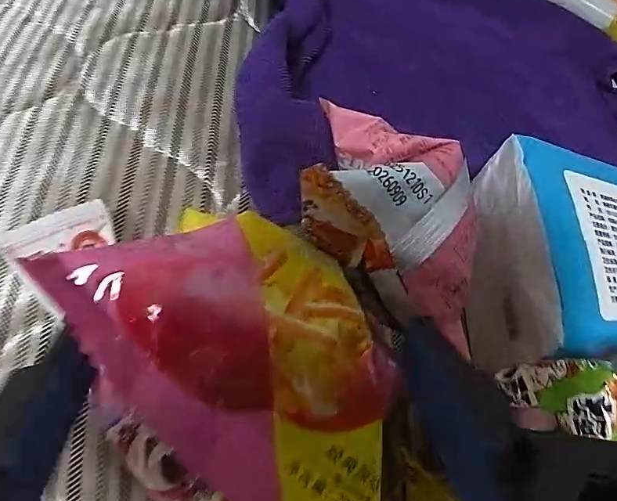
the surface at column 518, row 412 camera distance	0.08 meters
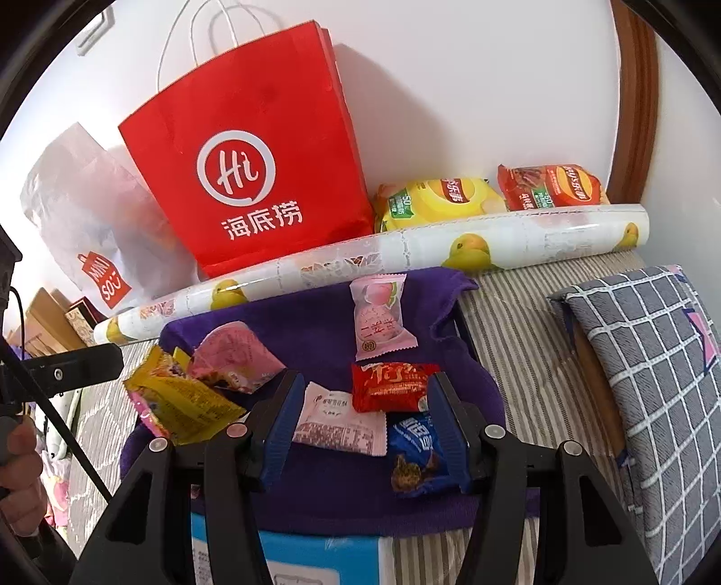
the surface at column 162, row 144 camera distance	0.18 meters
